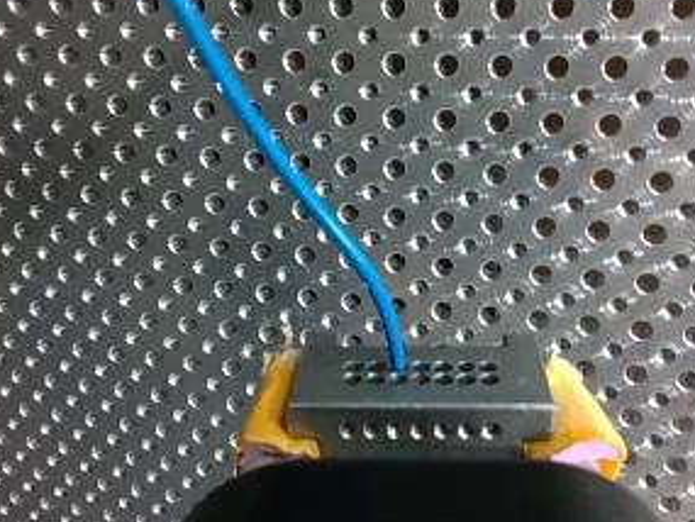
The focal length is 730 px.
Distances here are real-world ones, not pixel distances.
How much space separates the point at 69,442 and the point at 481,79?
0.286 metres

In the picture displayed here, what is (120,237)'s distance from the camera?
34.3 cm

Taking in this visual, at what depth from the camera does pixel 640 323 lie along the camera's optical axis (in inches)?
11.21

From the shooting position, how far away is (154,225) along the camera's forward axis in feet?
1.105

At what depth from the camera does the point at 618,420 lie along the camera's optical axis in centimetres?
29.8

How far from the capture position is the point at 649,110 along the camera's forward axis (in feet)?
0.832

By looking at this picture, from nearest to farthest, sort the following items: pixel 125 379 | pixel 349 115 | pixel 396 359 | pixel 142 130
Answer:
pixel 396 359 → pixel 349 115 → pixel 142 130 → pixel 125 379

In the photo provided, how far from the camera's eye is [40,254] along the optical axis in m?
0.362

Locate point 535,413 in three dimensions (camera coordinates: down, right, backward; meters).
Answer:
(0.023, 0.028, -0.109)

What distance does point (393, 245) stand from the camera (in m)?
0.302

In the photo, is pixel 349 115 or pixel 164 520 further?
pixel 164 520

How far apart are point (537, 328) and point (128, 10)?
8.20 inches

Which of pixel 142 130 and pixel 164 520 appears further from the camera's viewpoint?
pixel 164 520

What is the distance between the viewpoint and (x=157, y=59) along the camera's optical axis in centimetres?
31.2

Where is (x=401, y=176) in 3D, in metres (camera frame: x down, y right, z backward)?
(-0.033, 0.021, -0.291)

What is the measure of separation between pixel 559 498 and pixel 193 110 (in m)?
0.263

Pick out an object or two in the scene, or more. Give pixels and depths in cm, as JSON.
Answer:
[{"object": "connector", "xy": [423, 391], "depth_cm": 11.4}]

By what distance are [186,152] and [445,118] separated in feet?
0.363
